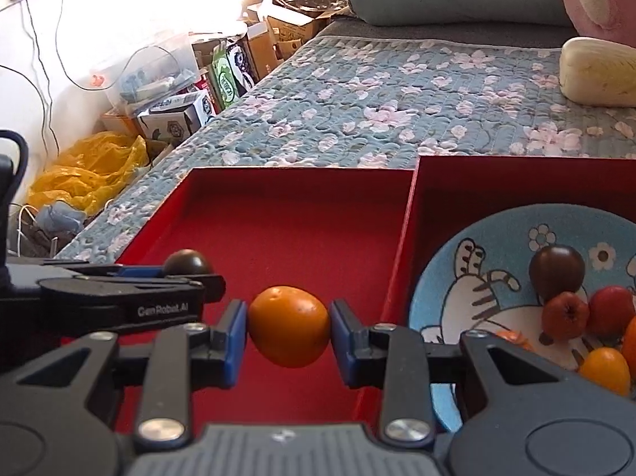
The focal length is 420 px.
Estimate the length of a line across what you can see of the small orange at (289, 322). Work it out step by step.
Real size ≈ 2.7 cm
Opposite edges: (289, 286), (289, 368)
Size in pixels = 368 − 286 = 82 px
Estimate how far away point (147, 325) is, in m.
0.178
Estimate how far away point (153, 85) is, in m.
1.260
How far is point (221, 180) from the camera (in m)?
0.424
